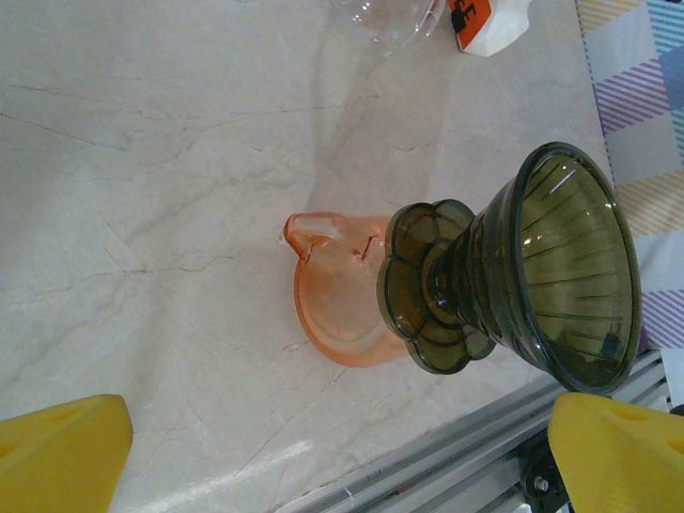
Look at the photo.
(1) In the actual world, the point at (188,214) is how far from the point at (636,344) in centimetres? Number only.
Solution: 23.7
(2) Give me the depth of the dripper near (557,267). (Unit: centimetres) Number only.
Solution: 21.9
(3) The point at (37,484) vs the point at (422,228), which is nearer the lens?
Solution: point at (37,484)
(4) depth check: the point at (583,34) beyond the point at (49,185)?
Solution: yes
(5) Is the point at (188,214) nearer the camera than the point at (67,384) is?
Solution: no
(6) How far is it from the point at (67,384) over to the dripper near (557,267) in centimetres? Number only.
Solution: 25.0
(7) How much is the distance from the point at (49,185) to the point at (583,34) in centimetres? Number only.
Solution: 77.2
(8) If you stretched a string from the point at (422,228) straight to the point at (37,484), how long would it be in centimetres? Number only.
Solution: 19.1
